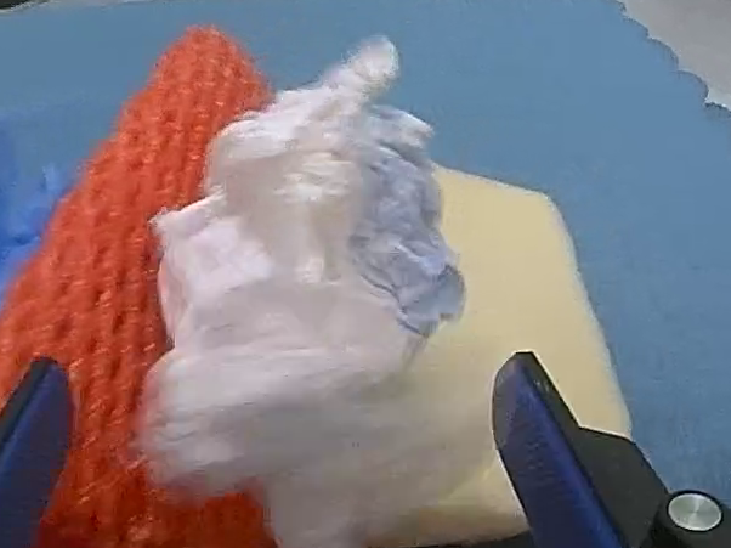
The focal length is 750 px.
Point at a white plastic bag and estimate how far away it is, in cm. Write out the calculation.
Pixel: (306, 276)
Opposite edges: (146, 395), (419, 347)
Size in the image = √((419 − 146)² + (395 − 347)²) = 277 px
Physical size ≈ 4.5 cm
Distance from the camera = focal length × physical size ÷ size in the image = 750 × 4.5 ÷ 277 = 12.2 cm
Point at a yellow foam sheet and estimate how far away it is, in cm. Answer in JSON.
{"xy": [509, 238], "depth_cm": 18.3}
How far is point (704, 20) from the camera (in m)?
1.658
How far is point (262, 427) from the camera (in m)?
0.114
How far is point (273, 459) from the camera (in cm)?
11.7
